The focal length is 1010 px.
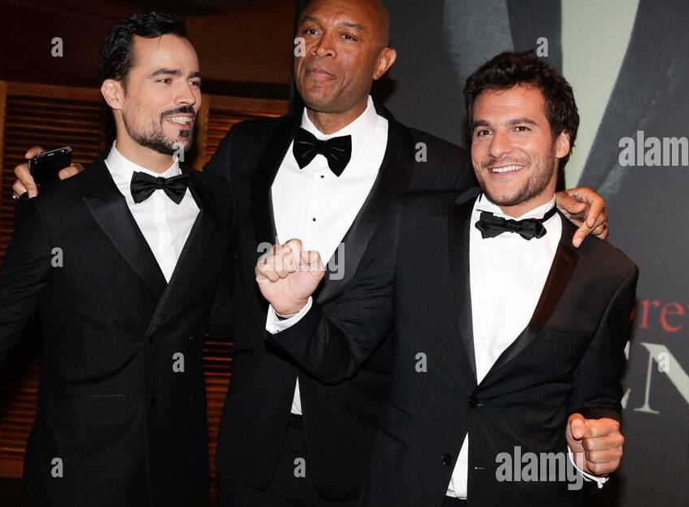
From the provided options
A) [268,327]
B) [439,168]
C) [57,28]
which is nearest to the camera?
[268,327]

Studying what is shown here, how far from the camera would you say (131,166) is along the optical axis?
8.85ft

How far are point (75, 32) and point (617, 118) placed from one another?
226 inches

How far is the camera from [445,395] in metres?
2.34

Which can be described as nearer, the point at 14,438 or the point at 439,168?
the point at 439,168

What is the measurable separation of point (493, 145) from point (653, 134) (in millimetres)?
1577

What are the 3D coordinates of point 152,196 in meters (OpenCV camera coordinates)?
(-0.52, -0.15, 2.70)

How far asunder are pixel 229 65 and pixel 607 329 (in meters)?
7.37

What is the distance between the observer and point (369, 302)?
258 cm

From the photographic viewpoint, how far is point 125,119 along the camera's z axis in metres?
2.69

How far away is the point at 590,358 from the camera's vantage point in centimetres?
240

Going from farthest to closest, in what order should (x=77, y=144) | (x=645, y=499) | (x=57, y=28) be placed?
(x=57, y=28) > (x=77, y=144) > (x=645, y=499)

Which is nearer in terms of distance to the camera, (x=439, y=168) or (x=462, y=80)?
(x=439, y=168)

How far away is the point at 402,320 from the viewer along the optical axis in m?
2.44

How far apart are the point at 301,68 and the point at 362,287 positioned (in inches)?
30.0

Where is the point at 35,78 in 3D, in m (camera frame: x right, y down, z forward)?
(-2.48, -1.41, 8.08)

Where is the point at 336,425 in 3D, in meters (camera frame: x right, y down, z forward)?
(-0.02, 0.47, 2.71)

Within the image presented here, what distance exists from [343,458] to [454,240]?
2.30ft

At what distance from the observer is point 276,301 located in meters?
2.24

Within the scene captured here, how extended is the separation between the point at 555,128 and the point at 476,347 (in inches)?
22.6

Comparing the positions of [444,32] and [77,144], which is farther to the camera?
[77,144]

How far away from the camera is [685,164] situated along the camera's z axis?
12.4 feet

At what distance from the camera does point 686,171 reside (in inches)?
149
